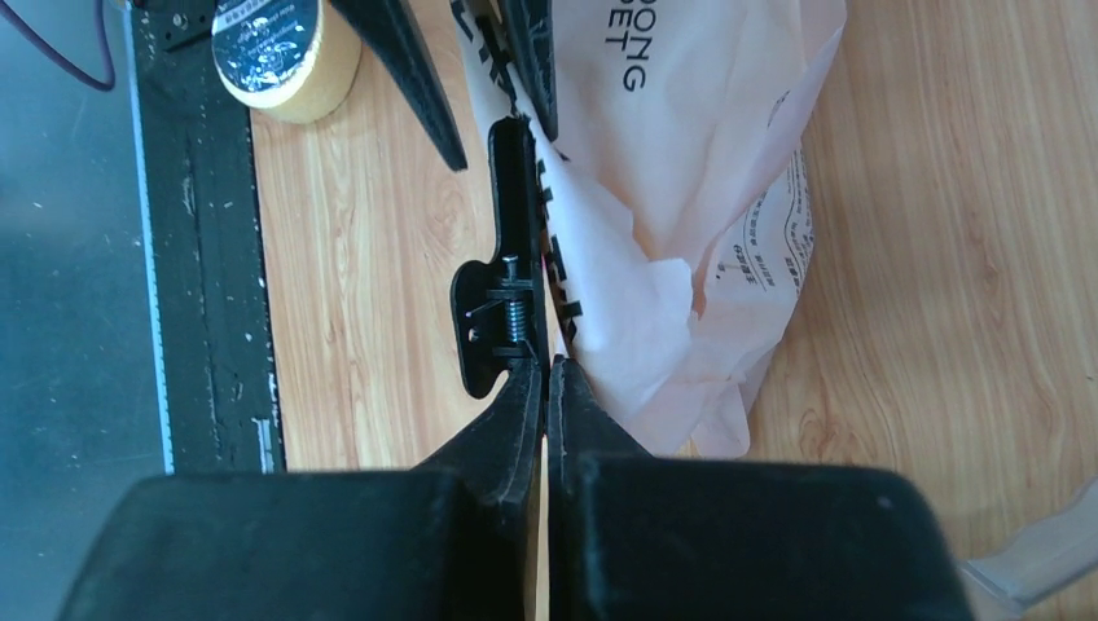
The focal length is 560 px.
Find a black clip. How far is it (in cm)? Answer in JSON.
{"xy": [497, 294], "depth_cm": 14.0}
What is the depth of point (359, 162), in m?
0.389
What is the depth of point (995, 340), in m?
0.250
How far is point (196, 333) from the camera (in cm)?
44.5
